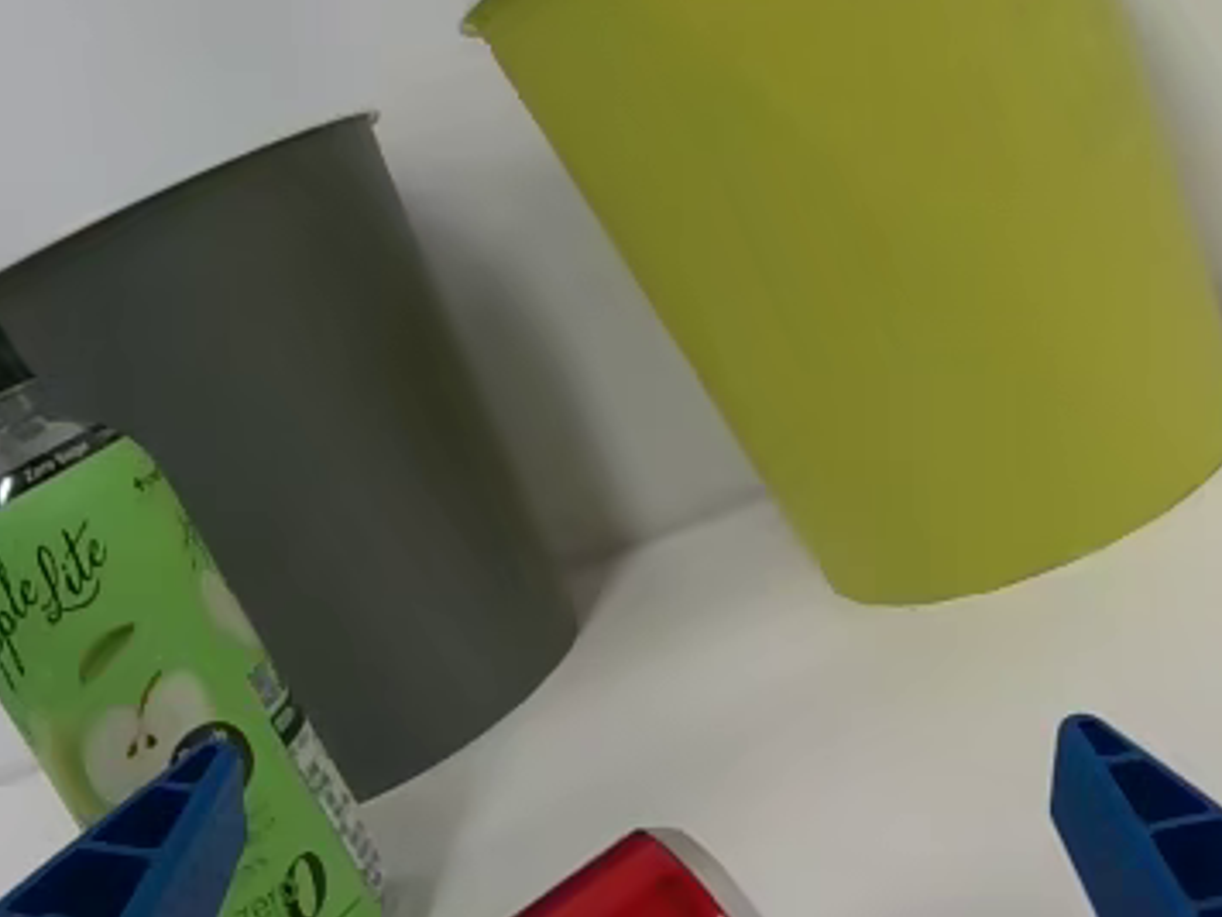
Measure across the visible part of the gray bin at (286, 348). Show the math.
Real span ≈ 22.4 cm
Edges: (130, 212), (401, 779)
Span in the image = sqrt((401 - 130)^2 + (779 - 212)^2) = 628 px
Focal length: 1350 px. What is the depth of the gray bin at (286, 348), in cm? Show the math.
Distance from the camera = focal length * real span / span in the image = 1350 * 22.4 / 628 = 48.2 cm
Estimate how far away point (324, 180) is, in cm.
48.2
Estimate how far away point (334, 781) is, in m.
0.372
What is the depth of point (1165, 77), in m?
0.516
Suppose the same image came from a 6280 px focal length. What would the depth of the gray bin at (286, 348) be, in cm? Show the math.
Distance from the camera = focal length * real span / span in the image = 6280 * 22.4 / 628 = 224.0 cm
